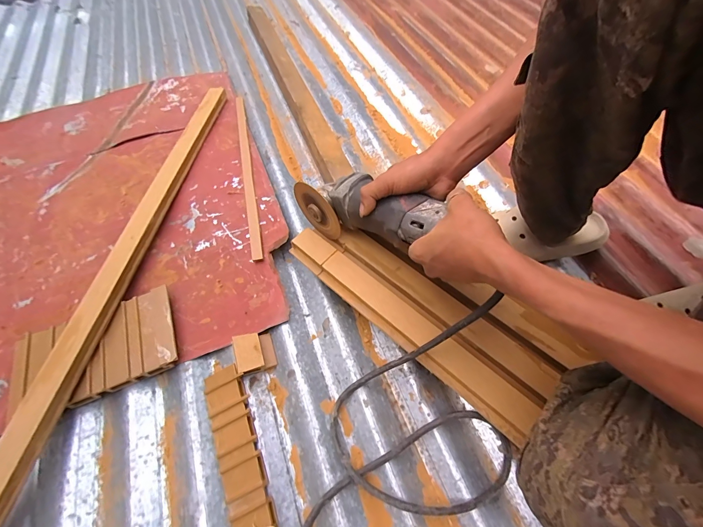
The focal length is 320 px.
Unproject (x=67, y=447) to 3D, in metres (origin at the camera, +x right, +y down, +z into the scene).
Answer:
(-0.368, 0.239, 0.414)

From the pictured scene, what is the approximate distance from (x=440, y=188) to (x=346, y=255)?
18.3 cm

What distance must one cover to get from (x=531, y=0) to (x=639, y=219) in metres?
0.84

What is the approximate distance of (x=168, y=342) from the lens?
1.524ft

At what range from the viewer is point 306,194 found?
46.8 cm

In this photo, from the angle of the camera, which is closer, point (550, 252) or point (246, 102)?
point (550, 252)

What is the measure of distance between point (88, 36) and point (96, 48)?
0.388ft

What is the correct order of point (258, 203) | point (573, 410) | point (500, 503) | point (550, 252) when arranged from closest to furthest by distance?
1. point (573, 410)
2. point (500, 503)
3. point (550, 252)
4. point (258, 203)

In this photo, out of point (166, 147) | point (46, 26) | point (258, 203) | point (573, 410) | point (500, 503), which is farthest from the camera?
point (46, 26)

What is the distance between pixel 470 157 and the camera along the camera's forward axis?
0.38 meters

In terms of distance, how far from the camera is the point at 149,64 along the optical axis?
949mm

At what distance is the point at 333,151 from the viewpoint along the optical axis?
64.6 cm

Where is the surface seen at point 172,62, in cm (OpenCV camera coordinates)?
(-53.6, -60.2, 95.5)

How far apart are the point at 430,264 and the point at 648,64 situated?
8.31 inches

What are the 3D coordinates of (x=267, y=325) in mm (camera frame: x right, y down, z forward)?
(-130, 96, 495)

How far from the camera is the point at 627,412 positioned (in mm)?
256

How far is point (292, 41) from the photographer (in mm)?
951

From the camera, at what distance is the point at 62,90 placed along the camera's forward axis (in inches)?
36.10

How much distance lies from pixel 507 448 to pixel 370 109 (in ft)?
2.41

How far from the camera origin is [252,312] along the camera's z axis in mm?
505

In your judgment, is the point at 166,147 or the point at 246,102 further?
the point at 246,102

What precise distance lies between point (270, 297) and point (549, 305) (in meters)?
0.39

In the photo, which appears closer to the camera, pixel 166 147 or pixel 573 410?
pixel 573 410
